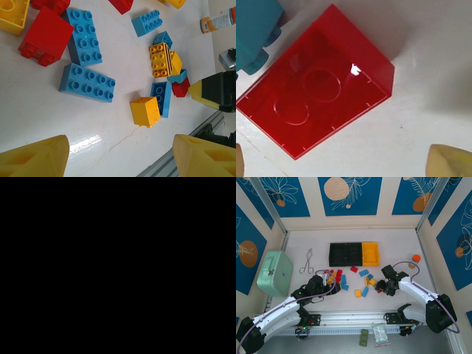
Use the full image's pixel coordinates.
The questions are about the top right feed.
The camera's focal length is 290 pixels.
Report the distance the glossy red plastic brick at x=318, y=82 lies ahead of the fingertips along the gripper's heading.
1.2 cm.

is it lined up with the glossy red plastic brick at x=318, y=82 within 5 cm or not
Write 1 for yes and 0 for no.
1

